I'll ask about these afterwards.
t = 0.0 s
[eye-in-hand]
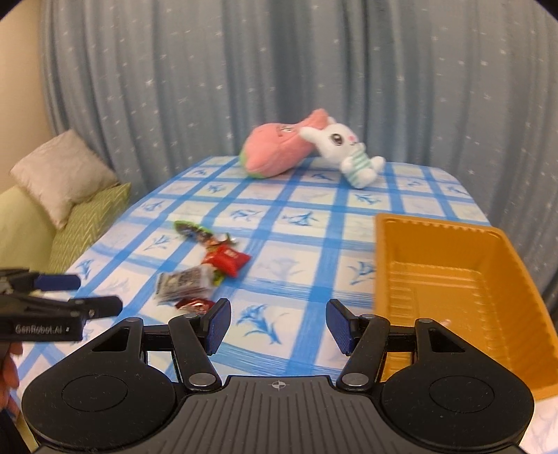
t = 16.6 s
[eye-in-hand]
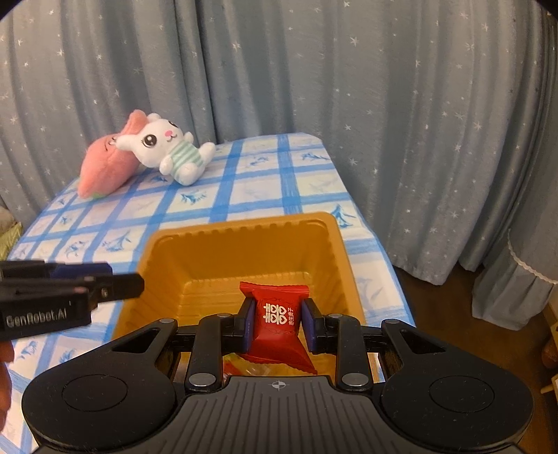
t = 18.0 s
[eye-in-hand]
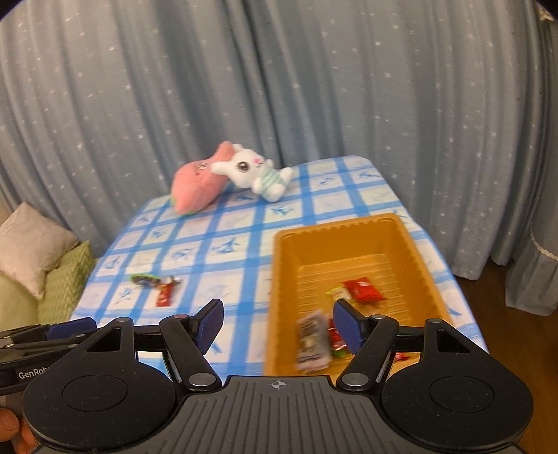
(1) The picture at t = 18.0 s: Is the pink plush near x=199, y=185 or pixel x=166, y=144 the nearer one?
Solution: the pink plush near x=199, y=185
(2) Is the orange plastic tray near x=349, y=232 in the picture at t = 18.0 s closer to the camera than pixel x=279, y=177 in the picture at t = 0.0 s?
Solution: yes
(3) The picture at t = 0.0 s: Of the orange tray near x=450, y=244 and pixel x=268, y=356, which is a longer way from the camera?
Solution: the orange tray near x=450, y=244
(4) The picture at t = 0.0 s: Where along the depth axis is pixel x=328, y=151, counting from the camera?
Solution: 50.8 cm
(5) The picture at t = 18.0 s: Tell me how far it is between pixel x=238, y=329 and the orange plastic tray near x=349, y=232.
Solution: 23.5 cm
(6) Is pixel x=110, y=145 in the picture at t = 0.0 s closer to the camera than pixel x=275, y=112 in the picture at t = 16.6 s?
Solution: no
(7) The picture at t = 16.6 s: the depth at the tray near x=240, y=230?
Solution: 28.1 cm
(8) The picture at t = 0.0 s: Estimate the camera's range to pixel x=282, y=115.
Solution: 80.0 cm
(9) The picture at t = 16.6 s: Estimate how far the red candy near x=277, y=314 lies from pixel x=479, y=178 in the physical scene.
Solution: 96.3 cm
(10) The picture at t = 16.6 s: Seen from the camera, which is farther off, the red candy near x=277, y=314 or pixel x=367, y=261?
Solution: pixel x=367, y=261
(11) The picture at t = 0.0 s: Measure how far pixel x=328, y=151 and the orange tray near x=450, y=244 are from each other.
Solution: 30.6 cm
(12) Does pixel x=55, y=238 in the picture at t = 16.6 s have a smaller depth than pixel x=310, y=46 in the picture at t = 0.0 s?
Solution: yes
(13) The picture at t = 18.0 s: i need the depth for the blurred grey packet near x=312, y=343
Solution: 30.1 cm
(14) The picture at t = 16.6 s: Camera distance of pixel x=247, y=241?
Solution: 28.6 cm
